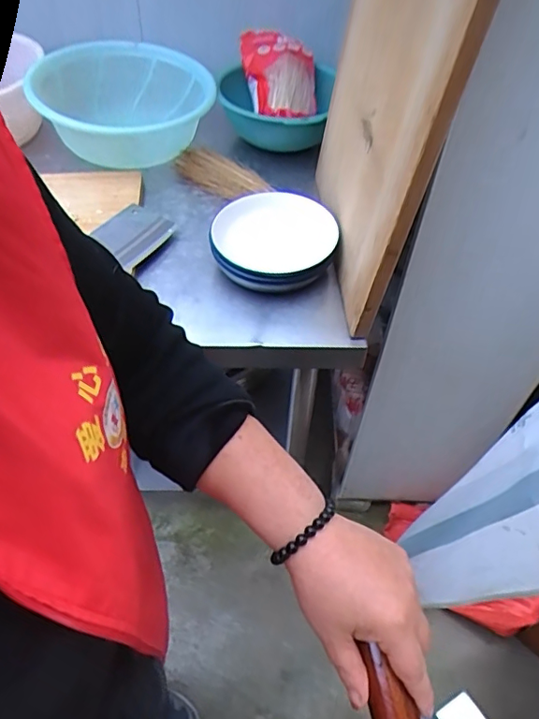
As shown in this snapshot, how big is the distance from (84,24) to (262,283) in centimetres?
104.9

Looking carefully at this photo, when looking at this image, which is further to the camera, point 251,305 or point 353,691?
point 251,305

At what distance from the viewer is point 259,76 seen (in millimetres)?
1161

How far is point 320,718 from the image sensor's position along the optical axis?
3.615 ft

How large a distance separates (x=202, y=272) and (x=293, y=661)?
889 millimetres

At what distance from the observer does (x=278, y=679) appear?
1.16 metres

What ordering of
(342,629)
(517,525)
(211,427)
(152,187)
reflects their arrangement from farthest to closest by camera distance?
(152,187) → (517,525) → (211,427) → (342,629)

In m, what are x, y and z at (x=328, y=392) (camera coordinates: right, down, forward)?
(0.170, 0.095, 1.499)

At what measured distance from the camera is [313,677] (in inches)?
45.22

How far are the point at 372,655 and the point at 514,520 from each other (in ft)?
1.78

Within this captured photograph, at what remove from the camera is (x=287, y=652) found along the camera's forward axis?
1.19m

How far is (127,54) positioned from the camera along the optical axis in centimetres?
119.3

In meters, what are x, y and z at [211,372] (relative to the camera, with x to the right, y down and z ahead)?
(-0.047, 0.010, 0.424)

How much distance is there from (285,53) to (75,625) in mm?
1249

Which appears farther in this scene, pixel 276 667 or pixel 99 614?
pixel 276 667

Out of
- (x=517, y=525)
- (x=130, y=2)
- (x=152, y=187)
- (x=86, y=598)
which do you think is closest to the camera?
(x=86, y=598)

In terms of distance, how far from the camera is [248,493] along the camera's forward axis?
37.4 centimetres

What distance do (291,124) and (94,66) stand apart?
49.2 centimetres

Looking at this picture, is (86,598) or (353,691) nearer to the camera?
(86,598)

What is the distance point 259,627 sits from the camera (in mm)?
1223

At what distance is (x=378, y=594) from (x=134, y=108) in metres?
1.17

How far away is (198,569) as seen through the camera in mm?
1304

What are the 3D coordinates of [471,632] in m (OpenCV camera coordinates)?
(0.462, 0.625, 1.201)
